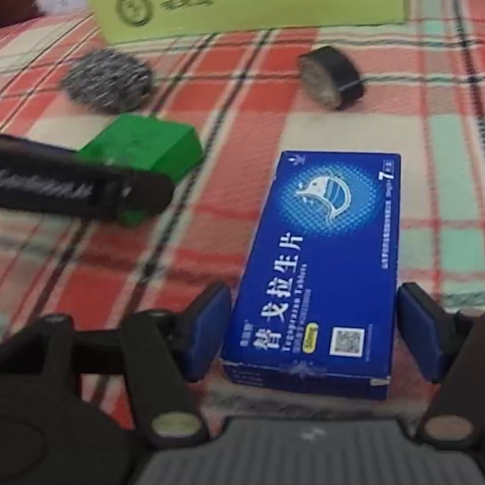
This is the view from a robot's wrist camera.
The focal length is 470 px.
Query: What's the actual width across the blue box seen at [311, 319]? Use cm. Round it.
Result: Looks like 5 cm.
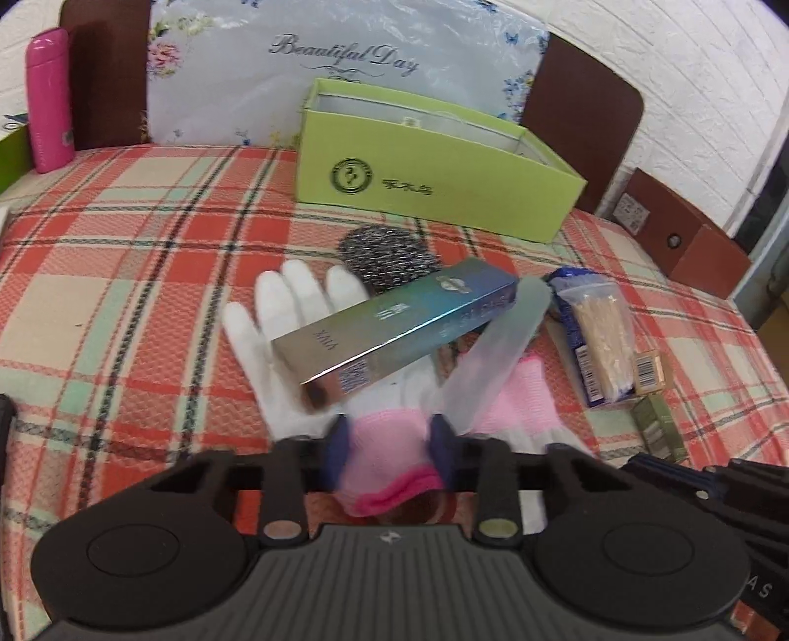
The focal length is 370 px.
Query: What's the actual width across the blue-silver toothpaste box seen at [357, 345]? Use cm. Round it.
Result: Looks like 4 cm.
